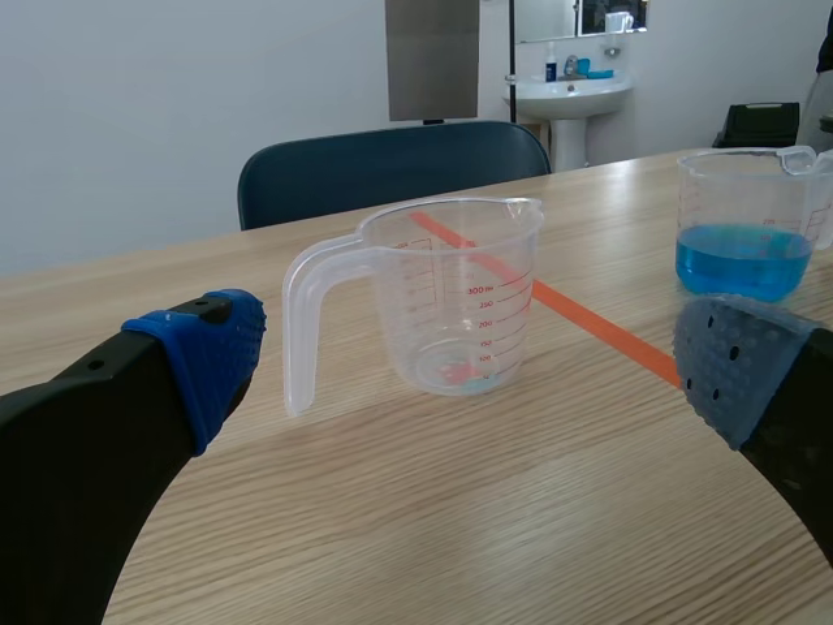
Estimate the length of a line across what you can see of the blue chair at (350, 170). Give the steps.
True size ≈ 42.9 cm
Edges: (237, 191), (534, 136)
Size in the image = √((534 − 237)² + (191 − 136)²) = 302 px
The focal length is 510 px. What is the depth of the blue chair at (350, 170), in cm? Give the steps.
Depth = focal length × true size / size in the image = 510 × 42.9 / 302 = 72.4 cm
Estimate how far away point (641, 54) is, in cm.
207.9
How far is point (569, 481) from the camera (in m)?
0.210
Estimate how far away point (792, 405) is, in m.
0.079
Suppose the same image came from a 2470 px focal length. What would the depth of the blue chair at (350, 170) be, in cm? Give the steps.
Depth = focal length × true size / size in the image = 2470 × 42.9 / 302 = 350.9 cm
